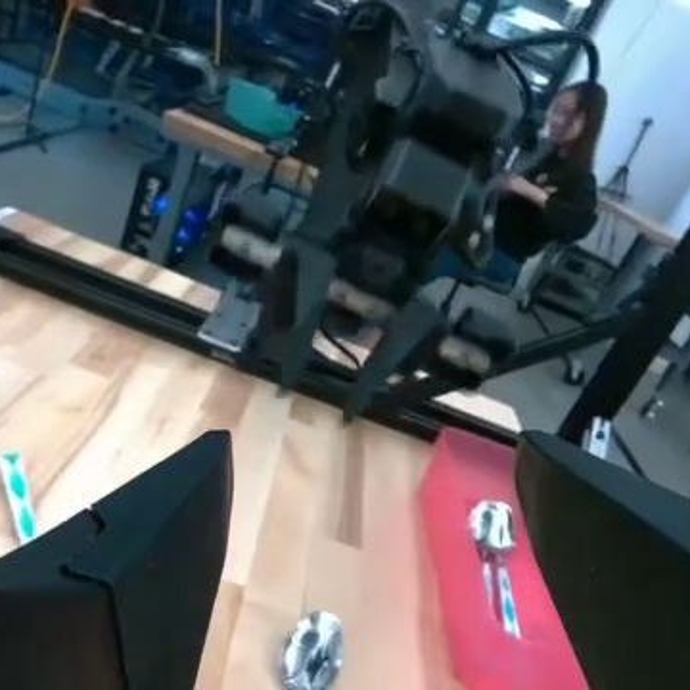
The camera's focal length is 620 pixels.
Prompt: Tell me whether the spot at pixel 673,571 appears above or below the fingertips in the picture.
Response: below

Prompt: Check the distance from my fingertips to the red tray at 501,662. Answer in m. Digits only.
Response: 0.390

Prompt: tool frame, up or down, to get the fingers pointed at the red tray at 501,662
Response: down

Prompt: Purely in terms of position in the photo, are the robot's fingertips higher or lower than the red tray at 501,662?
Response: higher

